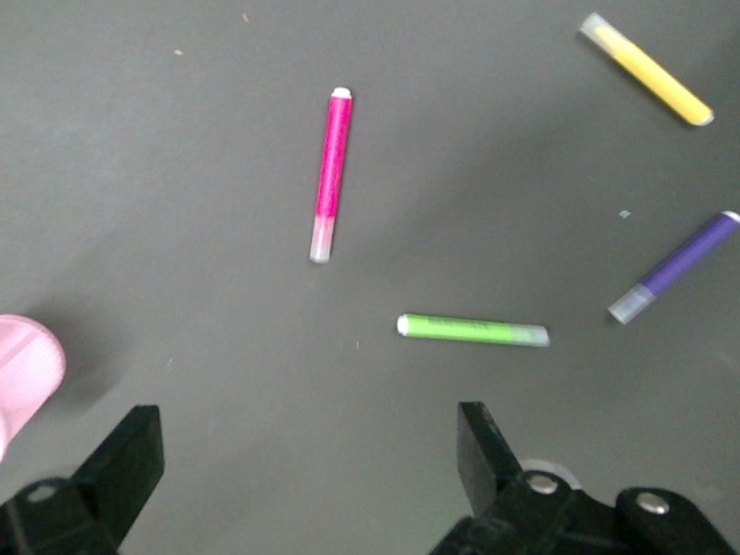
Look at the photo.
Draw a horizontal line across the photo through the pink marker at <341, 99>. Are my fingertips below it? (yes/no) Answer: Yes.
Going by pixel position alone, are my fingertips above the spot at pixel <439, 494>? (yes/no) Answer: Yes.
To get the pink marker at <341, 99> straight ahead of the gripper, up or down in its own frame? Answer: Up.
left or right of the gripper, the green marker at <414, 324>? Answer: Right.
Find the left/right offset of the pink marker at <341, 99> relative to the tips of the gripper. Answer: Right: 0.8 centimeters.
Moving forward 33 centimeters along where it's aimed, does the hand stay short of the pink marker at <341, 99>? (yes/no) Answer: No.
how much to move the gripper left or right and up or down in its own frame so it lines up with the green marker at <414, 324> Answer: Right: 6.9 centimeters, down: 2.8 centimeters.
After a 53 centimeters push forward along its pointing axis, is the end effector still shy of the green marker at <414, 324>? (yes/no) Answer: No.
